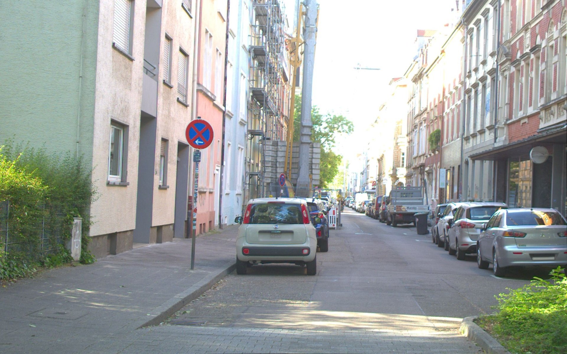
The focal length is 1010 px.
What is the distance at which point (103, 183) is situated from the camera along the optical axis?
19100 millimetres

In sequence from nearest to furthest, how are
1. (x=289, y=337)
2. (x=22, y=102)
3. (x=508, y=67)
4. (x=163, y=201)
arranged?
(x=289, y=337) < (x=22, y=102) < (x=163, y=201) < (x=508, y=67)

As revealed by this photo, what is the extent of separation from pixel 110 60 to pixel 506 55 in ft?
105

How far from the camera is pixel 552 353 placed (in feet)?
28.7

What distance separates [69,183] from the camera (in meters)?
17.2

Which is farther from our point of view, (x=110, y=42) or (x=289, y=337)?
(x=110, y=42)

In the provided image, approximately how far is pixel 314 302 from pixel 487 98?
3982 centimetres

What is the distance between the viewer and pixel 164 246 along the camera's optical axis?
25.8m

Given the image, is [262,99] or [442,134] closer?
[262,99]

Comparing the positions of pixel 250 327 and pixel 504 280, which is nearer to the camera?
pixel 250 327

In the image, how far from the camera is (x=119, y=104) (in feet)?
66.5

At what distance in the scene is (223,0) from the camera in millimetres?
35388

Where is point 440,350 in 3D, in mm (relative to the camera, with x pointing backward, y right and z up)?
(-10109, 1589, -1755)

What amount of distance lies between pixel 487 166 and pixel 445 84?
24709 mm

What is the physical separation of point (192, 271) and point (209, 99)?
49.2ft

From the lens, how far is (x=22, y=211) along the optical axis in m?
14.8

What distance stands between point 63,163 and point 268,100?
35454 millimetres

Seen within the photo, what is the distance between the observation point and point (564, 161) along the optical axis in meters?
32.3

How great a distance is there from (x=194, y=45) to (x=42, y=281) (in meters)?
16.2

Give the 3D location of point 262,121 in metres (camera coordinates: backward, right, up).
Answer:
(-57.72, -1.10, 2.95)

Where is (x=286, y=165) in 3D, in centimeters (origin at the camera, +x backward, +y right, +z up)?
(-5428, 24, 42)

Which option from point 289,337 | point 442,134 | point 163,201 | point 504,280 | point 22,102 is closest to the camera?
point 289,337

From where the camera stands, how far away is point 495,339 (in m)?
10.4
